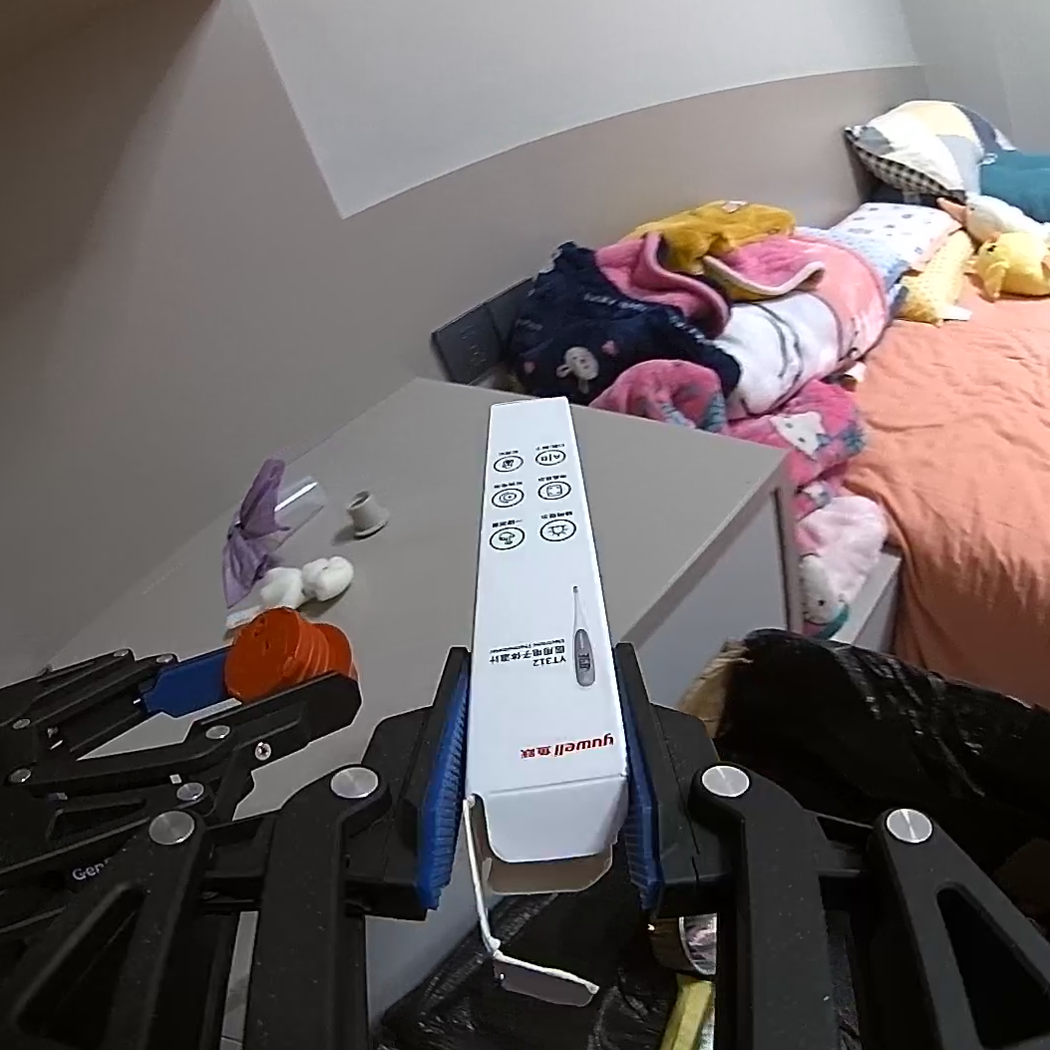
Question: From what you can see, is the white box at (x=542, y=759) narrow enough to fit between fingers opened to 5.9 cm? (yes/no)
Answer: yes

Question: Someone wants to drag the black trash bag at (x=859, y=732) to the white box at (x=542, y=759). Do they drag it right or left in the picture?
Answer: left

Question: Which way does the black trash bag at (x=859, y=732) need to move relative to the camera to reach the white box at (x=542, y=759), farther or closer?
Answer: closer

